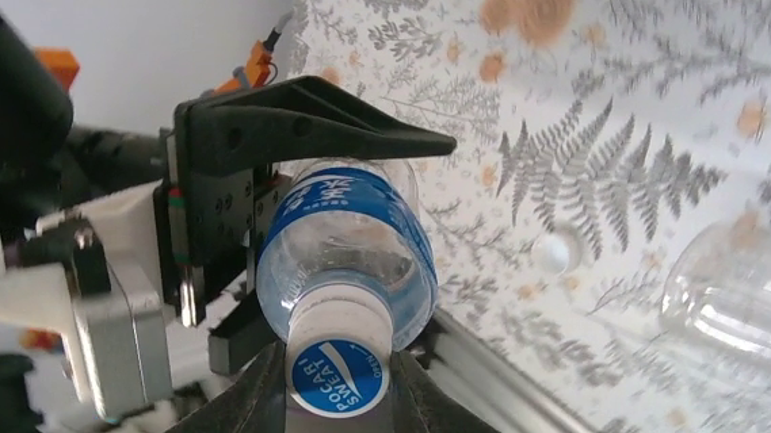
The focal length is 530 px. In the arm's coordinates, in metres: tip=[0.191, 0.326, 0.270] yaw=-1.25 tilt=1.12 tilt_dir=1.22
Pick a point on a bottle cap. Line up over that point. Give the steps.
Bottle cap: pixel (339, 368)
Where the gripper would land: (755, 256)
Error right in the image ≈ 0.008 m, ignoring height (the point only appears left of the landing spot because of the viewpoint)
Error up in the image ≈ 0.001 m
Image right, in the arm's axes = (cos(yaw), sin(yaw)) = (cos(-1.25), sin(-1.25)) = (0.315, -0.949)
Image up, in the arm's axes = (-sin(yaw), cos(yaw)) = (0.949, 0.315)
Move = error right · image right + error up · image up = 0.008 · (0.315, -0.949) + 0.001 · (0.949, 0.315) = (0.003, -0.007) m
Target = tip + move = (0.191, 0.326) + (0.003, -0.007) = (0.194, 0.319) m
Length of the move = √(0.003² + (-0.007)²) = 0.008 m
Lined up before moving (within 0.02 m)? 0.008 < 0.02, so yes
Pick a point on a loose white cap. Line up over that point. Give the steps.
Loose white cap: pixel (554, 252)
Where the gripper would land: (755, 256)
Error right in the image ≈ -0.122 m
Error up in the image ≈ -0.019 m
Image right, in the arm's axes = (cos(yaw), sin(yaw)) = (cos(-1.25), sin(-1.25)) = (0.315, -0.949)
Image up, in the arm's axes = (-sin(yaw), cos(yaw)) = (0.949, 0.315)
Move = error right · image right + error up · image up = -0.122 · (0.315, -0.949) + (-0.019) · (0.949, 0.315) = (-0.056, 0.110) m
Target = tip + move = (0.191, 0.326) + (-0.056, 0.110) = (0.135, 0.436) m
Length of the move = √((-0.056)² + 0.110²) = 0.123 m
Lined up before moving (within 0.02 m)? 0.123 ≥ 0.02, so no
